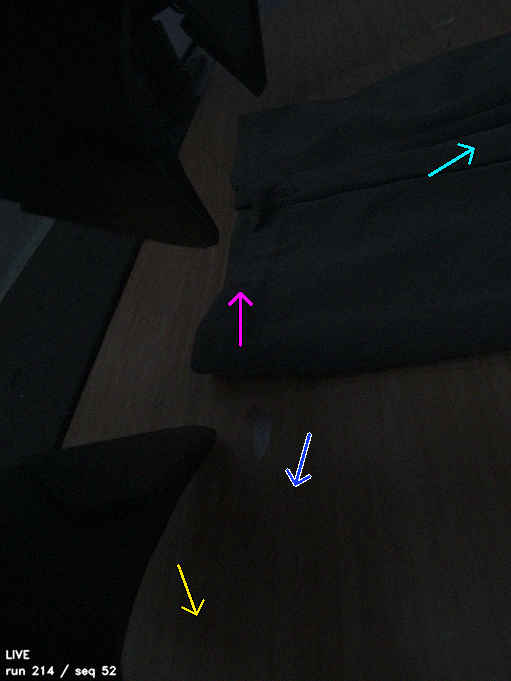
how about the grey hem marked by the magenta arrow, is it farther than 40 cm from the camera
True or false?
false
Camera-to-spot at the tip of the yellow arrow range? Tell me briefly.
Somewhere near 11.4 cm.
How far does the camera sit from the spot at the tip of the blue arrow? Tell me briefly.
Its depth is about 12.6 cm.
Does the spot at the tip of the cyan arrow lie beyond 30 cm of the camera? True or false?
false
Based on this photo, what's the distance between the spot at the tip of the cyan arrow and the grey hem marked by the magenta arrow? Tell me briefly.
Estimated: 12.2 cm.
